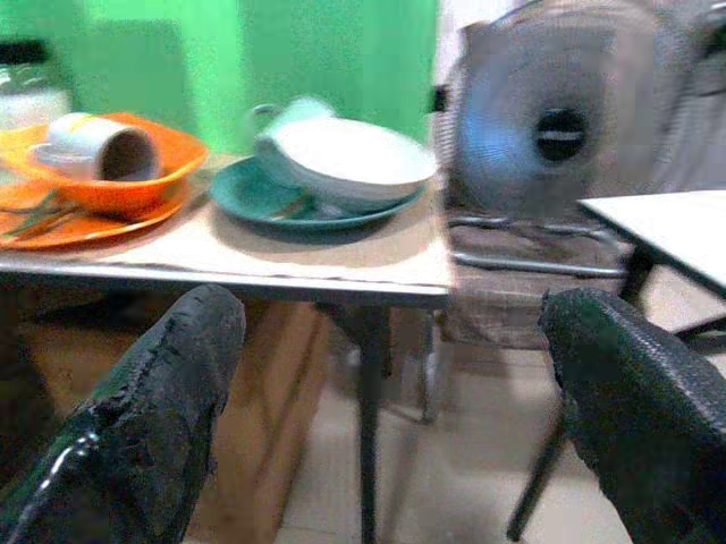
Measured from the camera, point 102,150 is 41.9 centimetres away.
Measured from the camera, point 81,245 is 39.0 centimetres away.
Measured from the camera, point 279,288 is 35.2 centimetres away.
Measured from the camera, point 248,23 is 55.0 centimetres away.
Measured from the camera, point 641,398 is 6.8 centimetres away.
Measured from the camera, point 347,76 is 55.9 centimetres away.
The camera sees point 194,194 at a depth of 50.3 centimetres.
